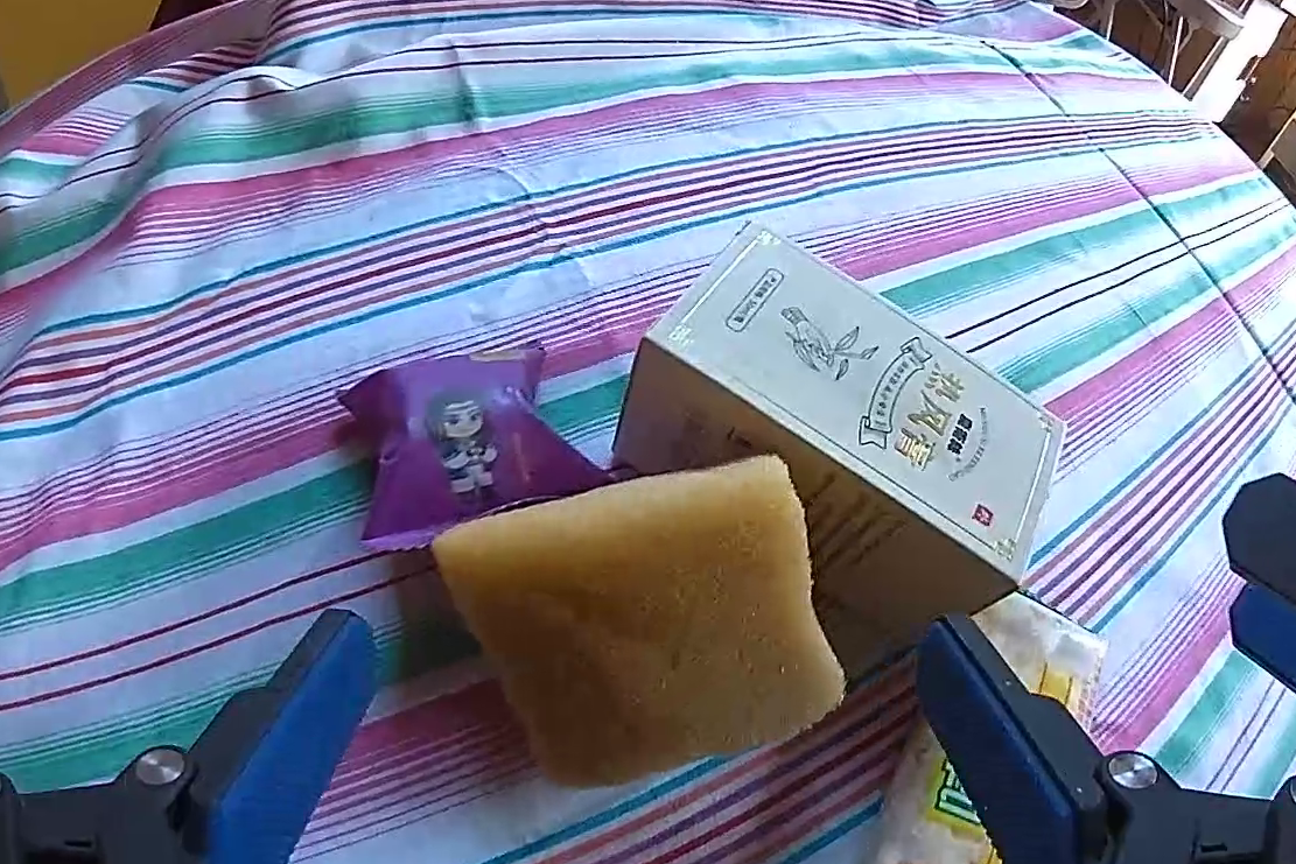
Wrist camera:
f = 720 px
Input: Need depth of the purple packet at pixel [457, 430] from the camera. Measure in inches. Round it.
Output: 6 inches
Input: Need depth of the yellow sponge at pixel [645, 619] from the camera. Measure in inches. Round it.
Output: 5 inches
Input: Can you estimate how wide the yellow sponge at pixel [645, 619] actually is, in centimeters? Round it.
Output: 6 centimeters
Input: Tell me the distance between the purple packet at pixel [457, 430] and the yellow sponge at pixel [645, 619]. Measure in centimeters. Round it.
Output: 6 centimeters
